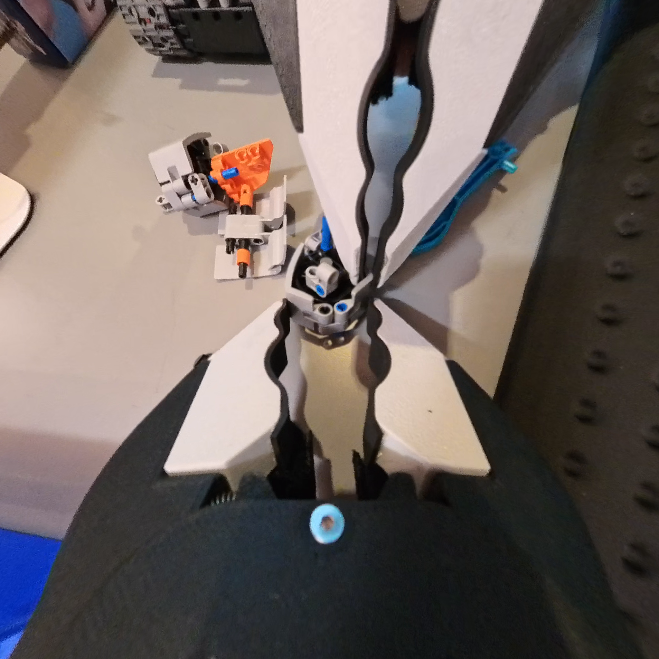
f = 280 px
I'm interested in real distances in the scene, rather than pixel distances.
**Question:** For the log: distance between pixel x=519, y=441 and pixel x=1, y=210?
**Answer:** ~34.6 centimeters

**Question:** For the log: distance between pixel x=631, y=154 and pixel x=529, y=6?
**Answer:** ~12.1 centimeters

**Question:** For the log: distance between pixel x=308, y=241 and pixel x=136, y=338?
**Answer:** ~12.4 centimeters

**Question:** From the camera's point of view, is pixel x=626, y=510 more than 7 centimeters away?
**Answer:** Yes

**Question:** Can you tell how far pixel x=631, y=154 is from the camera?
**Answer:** ~13.7 centimeters

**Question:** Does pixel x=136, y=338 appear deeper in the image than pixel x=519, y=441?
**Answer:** Yes

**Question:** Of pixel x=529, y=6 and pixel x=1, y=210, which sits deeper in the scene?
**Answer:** Pixel x=1, y=210

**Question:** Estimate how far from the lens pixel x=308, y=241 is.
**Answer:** ~13.7 centimeters

